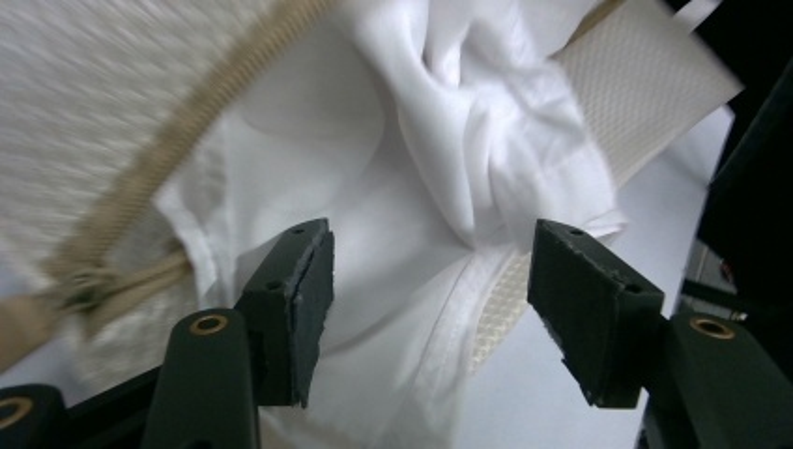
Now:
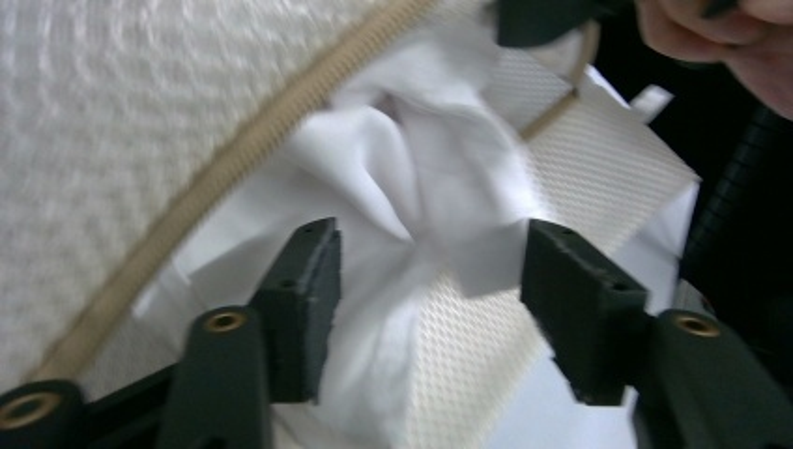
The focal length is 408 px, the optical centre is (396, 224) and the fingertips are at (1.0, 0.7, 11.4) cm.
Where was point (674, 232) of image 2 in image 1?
[705, 157]
